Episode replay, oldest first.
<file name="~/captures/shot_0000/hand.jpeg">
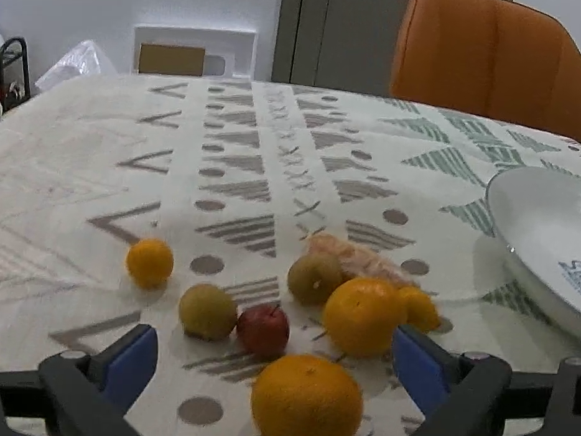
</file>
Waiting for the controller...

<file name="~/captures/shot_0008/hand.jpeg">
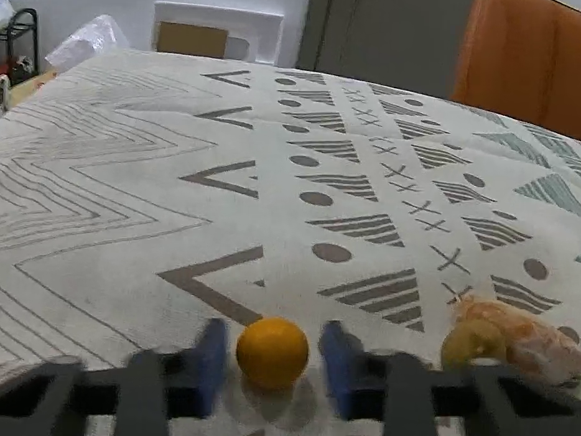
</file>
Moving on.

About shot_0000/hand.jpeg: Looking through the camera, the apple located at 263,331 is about 8.0 inches away.
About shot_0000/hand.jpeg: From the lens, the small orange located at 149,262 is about 9.1 inches away.
